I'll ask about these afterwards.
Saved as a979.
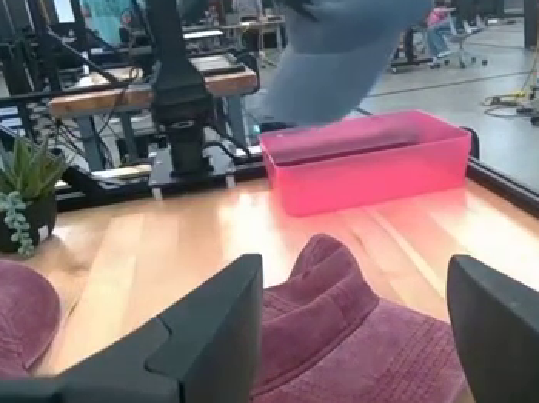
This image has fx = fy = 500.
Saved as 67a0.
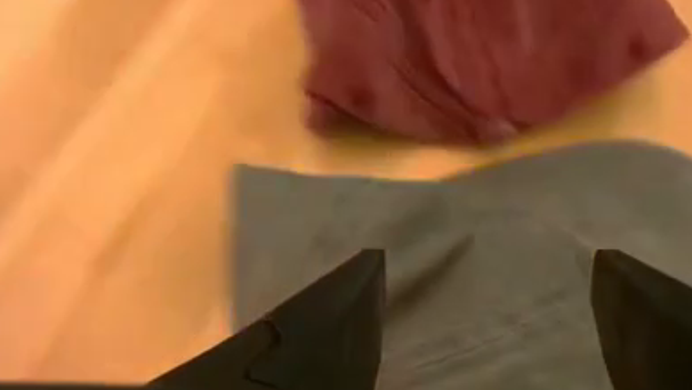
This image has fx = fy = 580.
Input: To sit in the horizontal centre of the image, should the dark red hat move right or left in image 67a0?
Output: left
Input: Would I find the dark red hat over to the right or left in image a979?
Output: right
